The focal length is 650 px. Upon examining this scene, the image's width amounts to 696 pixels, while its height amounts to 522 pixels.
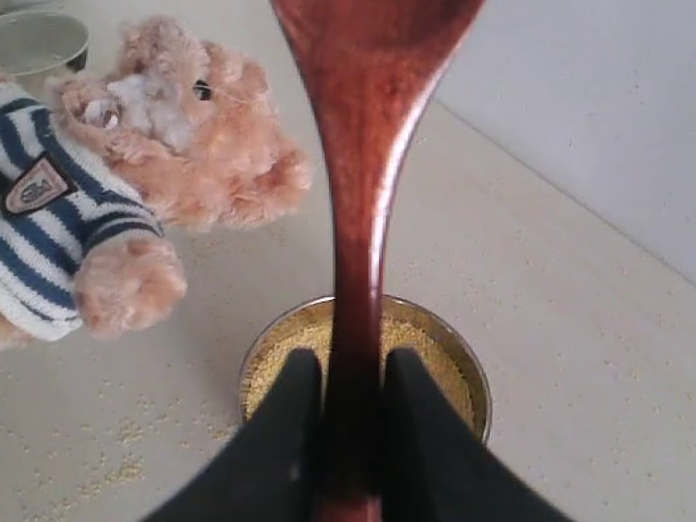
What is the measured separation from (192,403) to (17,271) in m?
0.15

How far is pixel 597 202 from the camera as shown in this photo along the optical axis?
0.55 metres

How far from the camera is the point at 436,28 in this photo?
3.90 inches

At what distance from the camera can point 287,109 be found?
65.6 centimetres

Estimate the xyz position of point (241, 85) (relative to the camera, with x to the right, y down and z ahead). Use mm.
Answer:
(-60, -98, 358)

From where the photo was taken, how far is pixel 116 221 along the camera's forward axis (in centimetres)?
31.5

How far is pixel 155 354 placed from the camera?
449mm

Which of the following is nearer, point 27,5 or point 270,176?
point 270,176

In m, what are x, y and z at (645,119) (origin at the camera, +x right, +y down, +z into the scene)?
(0.218, -0.104, 0.474)

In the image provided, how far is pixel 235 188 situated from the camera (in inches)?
14.53

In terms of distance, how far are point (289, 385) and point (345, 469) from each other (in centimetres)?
1.6

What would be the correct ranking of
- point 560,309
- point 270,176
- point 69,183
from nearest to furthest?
point 69,183
point 270,176
point 560,309

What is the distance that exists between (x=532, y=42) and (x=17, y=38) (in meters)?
0.52

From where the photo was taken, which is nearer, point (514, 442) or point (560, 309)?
point (514, 442)

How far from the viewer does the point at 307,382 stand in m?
0.10

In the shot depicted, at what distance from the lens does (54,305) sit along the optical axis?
0.32m

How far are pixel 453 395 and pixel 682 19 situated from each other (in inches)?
11.24

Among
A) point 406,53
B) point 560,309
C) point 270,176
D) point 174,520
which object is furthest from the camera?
point 560,309

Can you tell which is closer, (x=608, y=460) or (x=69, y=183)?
(x=69, y=183)

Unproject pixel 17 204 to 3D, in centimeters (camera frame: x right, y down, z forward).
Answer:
(-15.5, -2.7, 31.0)

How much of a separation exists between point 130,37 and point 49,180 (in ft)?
0.29

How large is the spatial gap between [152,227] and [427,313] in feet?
0.55

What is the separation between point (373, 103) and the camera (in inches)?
3.91
